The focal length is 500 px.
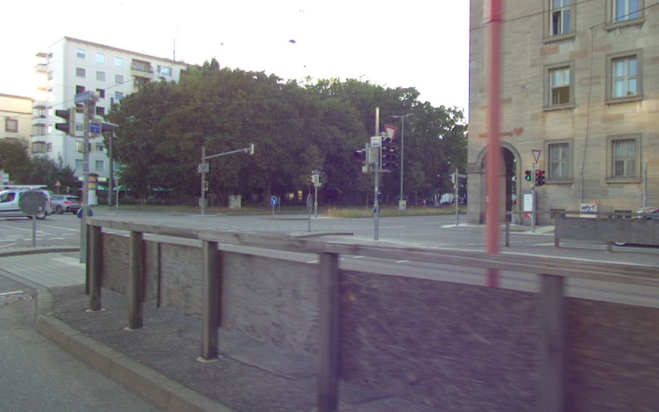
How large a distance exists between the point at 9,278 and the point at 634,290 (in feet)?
35.0

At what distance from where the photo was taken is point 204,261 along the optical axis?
471 inches

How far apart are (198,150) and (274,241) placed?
1487 inches

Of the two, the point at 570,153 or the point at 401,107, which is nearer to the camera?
the point at 570,153

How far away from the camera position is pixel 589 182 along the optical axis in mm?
26291

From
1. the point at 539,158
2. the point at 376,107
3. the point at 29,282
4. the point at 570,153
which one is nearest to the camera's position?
the point at 29,282

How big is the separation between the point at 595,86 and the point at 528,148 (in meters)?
4.72

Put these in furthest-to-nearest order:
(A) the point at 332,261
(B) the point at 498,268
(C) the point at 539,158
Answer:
1. (C) the point at 539,158
2. (A) the point at 332,261
3. (B) the point at 498,268

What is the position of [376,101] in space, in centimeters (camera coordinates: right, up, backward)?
(724, 1550, -7622)

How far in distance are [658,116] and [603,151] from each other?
9.74 feet

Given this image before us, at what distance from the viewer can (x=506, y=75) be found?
2.56 meters

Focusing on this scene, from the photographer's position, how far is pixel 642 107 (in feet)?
80.0

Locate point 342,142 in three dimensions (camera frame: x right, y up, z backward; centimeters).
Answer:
(164, 798, -6436)

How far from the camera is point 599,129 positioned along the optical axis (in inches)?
1018

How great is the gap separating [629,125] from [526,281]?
20.2m

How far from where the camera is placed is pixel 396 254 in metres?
13.8

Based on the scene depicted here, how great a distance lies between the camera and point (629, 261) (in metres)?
11.4

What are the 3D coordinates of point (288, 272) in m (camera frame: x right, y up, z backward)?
(-0.82, -1.28, -10.15)

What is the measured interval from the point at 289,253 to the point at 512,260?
5.79 metres

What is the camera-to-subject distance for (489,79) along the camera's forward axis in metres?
2.58

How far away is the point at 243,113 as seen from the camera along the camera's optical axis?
5273cm

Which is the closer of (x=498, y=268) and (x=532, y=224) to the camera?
(x=498, y=268)
